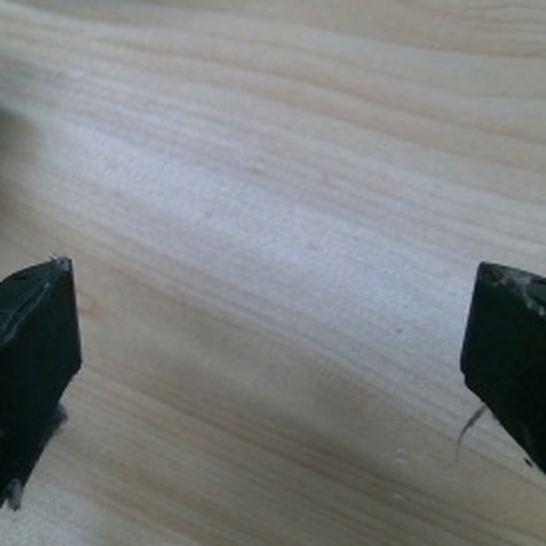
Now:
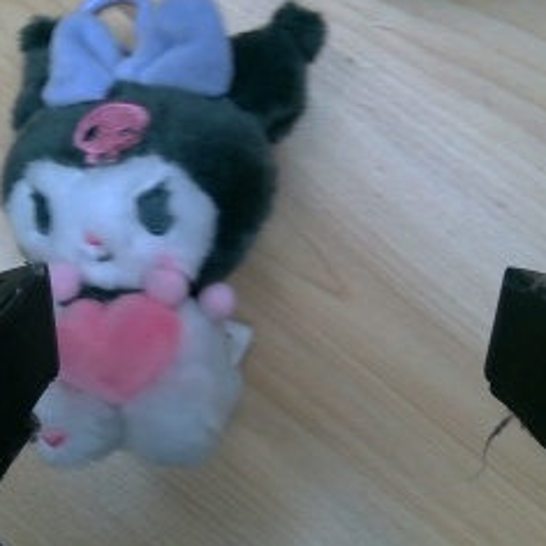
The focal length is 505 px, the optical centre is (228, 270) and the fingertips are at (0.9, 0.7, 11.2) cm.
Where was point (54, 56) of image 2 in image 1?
out of view
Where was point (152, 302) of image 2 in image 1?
out of view
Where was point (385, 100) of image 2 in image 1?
[104, 102]
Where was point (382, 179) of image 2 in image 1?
[117, 176]
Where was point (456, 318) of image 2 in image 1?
[240, 304]
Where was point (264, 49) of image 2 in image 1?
out of view
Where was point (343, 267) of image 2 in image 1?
[90, 280]
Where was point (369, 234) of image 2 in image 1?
[113, 237]
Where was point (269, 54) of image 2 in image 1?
out of view
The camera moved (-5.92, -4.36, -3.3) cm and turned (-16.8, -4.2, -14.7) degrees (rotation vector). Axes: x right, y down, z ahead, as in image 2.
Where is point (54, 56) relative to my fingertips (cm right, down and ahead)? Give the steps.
In image 1: out of view, so can't triangulate
Estimated depth ≈ 13.2 cm
Right of the camera = (x - centre x) · depth / focal length = (54 - 228) · 13.2 / 505 = -4.5 cm
Down from the camera = (y - centre y) · depth / focal length = (56 - 270) · 13.2 / 505 = -5.6 cm
Offset = (right, down, depth) - fingertips = (-4.5, -5.6, 13.2) - (0.9, 0.7, 11.2) = (-5.4, -6.3, 2.0) cm
Would closing now pinch that exact spot? no
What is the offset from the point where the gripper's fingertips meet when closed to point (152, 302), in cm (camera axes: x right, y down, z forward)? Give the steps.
In image 1: out of view, so can't triangulate
Estimated depth ≈ 11.9 cm
Right of the camera = (x - centre x) · depth / focal length = (152 - 228) · 11.9 / 505 = -1.8 cm
Down from the camera = (y - centre y) · depth / focal length = (302 - 270) · 11.9 / 505 = 0.8 cm
Offset = (right, down, depth) - fingertips = (-1.8, 0.8, 11.9) - (0.9, 0.7, 11.2) = (-2.7, 0.1, 0.7) cm
Would closing now pinch that exact spot? maybe
